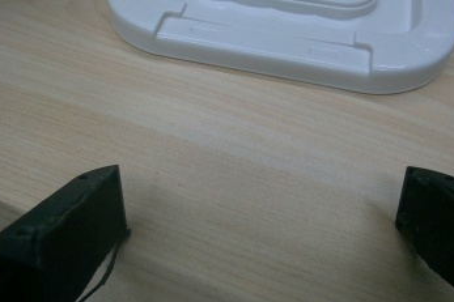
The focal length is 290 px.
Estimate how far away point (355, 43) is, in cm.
12.2
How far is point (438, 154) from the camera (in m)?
0.110
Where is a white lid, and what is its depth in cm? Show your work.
Pixel: (298, 32)
Endpoints: (138, 47), (453, 47)
Size in pixels = 453 − 138 = 315 px
Actual size ≈ 13.9 cm
Depth = focal length × actual size ÷ size in pixels = 290 × 13.9 ÷ 315 = 12.8 cm
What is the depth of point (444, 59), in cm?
11.8
